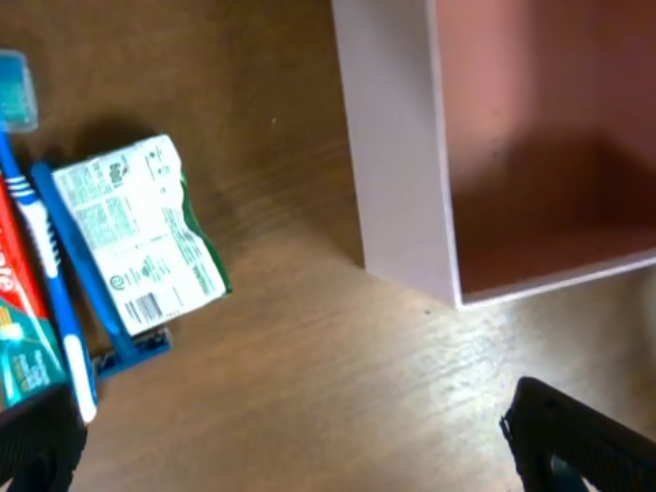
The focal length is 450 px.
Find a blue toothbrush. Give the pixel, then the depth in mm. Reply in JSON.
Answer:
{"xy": [43, 260], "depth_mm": 207}

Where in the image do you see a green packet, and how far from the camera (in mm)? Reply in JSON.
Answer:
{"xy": [141, 233], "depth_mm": 201}

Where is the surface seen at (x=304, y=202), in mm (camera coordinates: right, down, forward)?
(-15, -25, 260)

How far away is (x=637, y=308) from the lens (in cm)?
36.4

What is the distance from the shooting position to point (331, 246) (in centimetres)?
26.9

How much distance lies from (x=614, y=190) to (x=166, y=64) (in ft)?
1.011

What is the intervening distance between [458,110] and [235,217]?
0.157 m

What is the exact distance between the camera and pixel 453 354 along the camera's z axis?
0.310 meters

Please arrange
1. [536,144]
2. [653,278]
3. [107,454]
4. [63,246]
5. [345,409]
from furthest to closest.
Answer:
[653,278] > [536,144] > [345,409] > [107,454] > [63,246]

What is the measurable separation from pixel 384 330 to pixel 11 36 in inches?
10.17

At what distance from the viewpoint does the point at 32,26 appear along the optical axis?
0.203 meters

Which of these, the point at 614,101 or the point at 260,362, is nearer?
the point at 260,362

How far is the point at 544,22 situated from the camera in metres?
0.300

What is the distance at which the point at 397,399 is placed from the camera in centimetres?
29.9

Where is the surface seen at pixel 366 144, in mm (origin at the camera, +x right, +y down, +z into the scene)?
(21, -56, 246)

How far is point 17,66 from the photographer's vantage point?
194 mm

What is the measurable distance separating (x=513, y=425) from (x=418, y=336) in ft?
0.667

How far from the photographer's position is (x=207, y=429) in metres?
0.257

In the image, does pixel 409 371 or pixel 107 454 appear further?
pixel 409 371
